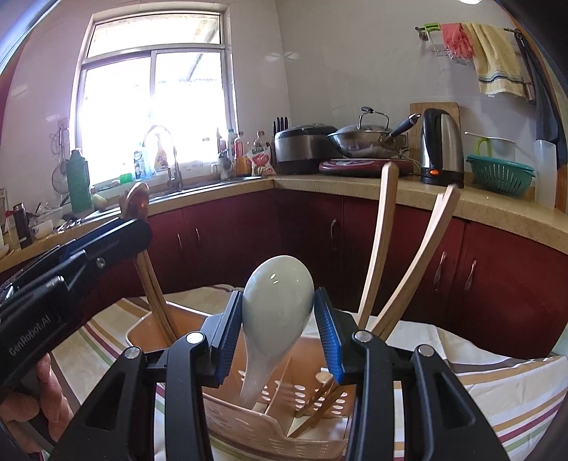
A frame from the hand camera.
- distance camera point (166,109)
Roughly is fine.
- 1.10 m.
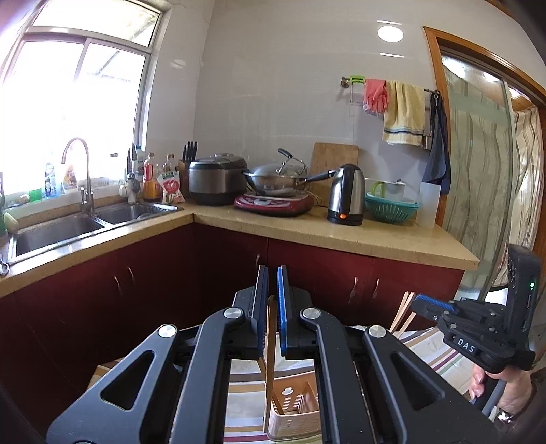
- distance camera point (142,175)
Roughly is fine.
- 1.01 m.
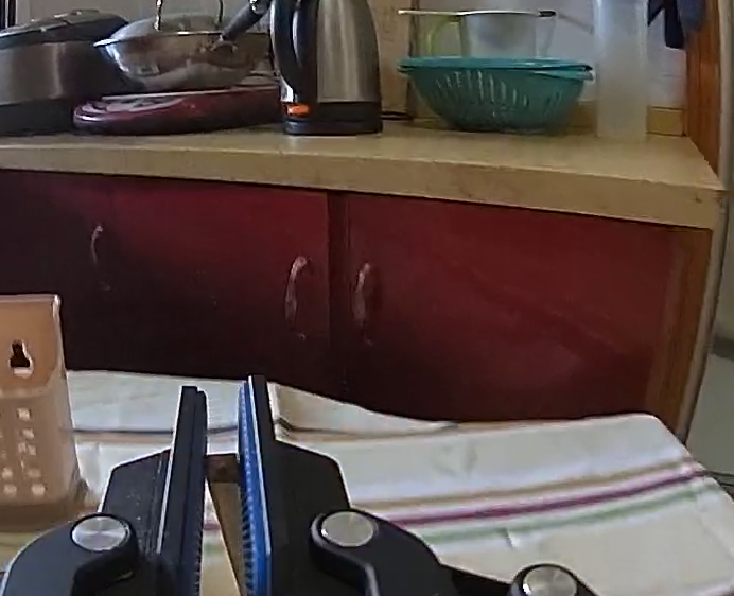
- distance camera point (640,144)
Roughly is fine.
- 0.85 m.
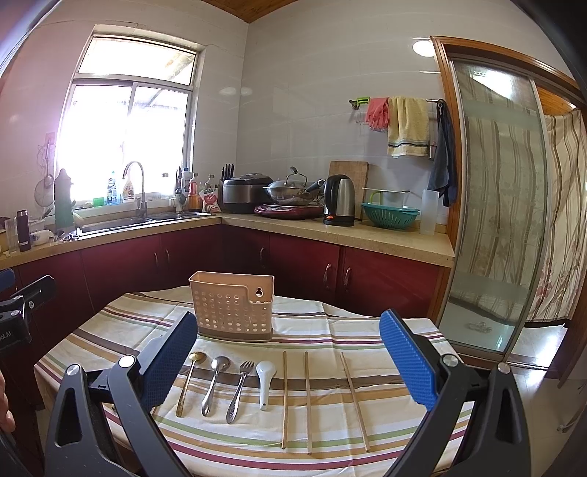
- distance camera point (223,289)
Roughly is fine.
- 0.46 m.
